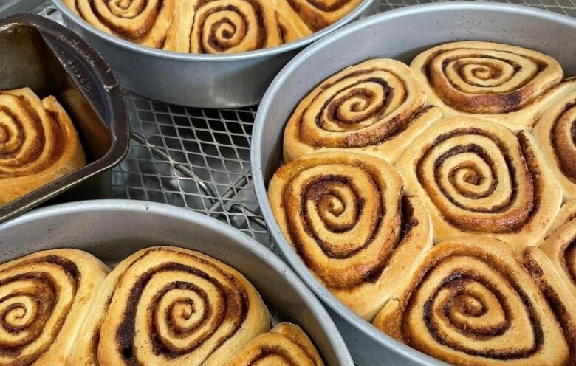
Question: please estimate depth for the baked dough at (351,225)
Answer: 46.0 cm

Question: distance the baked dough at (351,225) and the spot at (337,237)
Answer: 1.1 cm

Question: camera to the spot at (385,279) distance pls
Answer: 44.2 cm

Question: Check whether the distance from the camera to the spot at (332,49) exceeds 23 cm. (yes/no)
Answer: Yes

